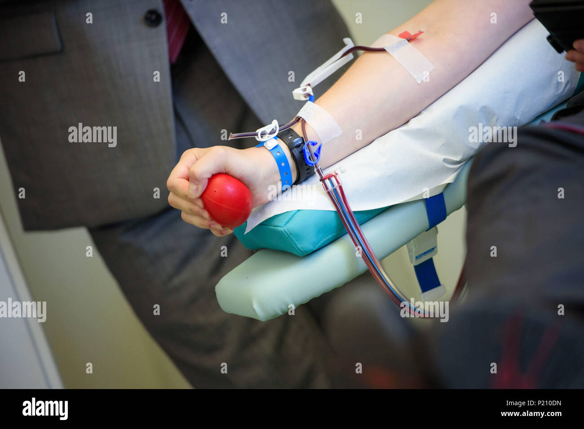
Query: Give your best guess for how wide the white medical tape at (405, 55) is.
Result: Around 0.027m.
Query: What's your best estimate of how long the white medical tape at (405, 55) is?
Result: Around 0.075m.
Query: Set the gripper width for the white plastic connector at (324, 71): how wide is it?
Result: Around 0.016m.
